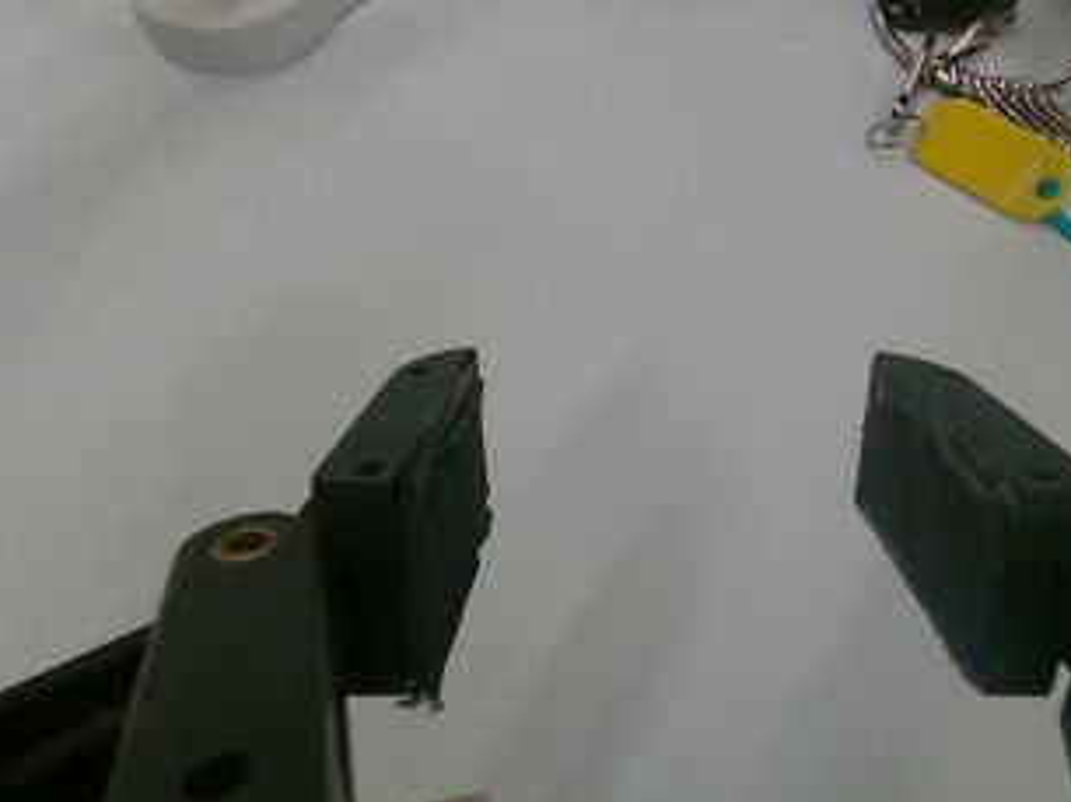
What is the true length of the yellow tag, not its size in pixels?
=> I make the yellow tag about 46 millimetres.
How far from the camera would you say the yellow tag is?
=> 223 millimetres.
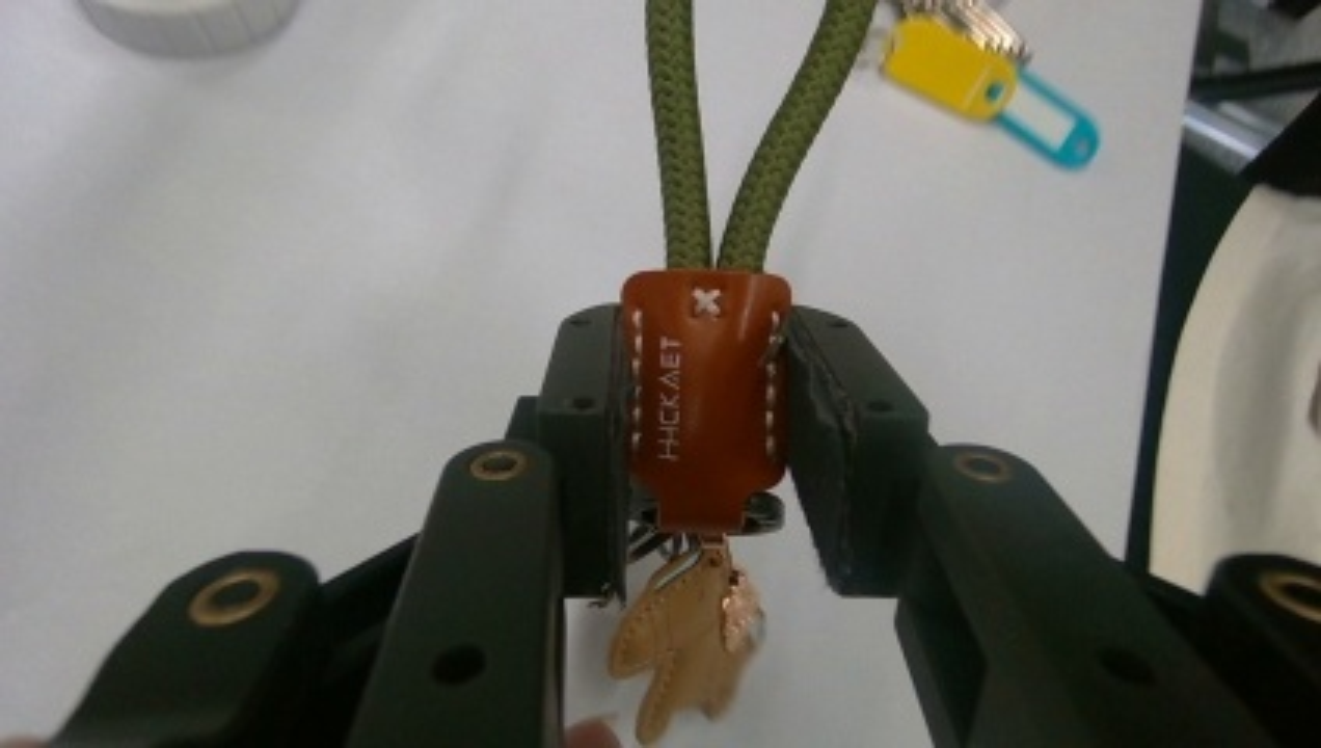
How far from the camera would you say the yellow tag is?
=> 229 millimetres.
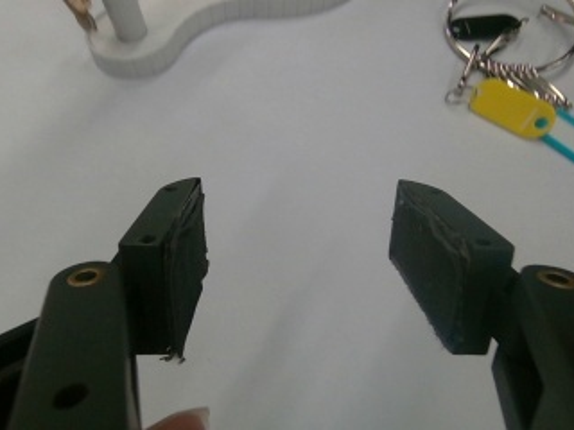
How far from the camera would you say the yellow tag is?
=> 227 millimetres.
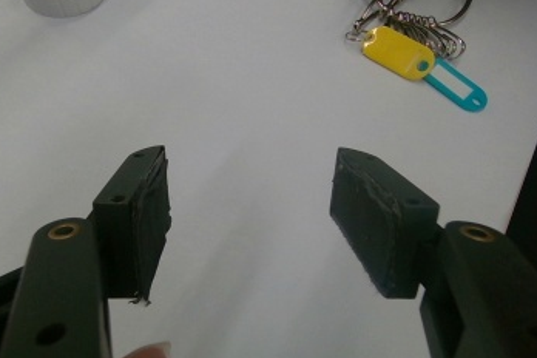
How far from the camera would you say the yellow tag is?
=> 218 millimetres.
